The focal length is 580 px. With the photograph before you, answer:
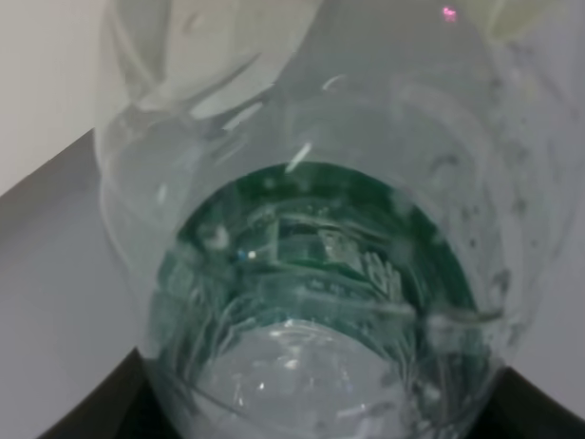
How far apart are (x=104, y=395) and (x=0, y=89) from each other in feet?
0.613

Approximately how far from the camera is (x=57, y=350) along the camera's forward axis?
0.356m

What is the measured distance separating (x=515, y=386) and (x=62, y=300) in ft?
1.026

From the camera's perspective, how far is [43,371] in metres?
0.354

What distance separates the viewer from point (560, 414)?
0.091 metres

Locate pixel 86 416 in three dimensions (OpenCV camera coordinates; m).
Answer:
(-0.032, 0.031, 0.090)

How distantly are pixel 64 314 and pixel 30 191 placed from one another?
0.271 ft

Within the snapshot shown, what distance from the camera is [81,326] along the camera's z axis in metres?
0.360

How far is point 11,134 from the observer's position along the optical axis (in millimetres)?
265

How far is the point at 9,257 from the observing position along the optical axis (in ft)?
1.135

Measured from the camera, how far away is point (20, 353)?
35.7 centimetres

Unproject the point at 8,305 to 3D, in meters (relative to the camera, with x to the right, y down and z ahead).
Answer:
(-0.174, 0.053, 0.358)

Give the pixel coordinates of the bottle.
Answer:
[311,276]

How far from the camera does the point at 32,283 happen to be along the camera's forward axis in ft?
1.173
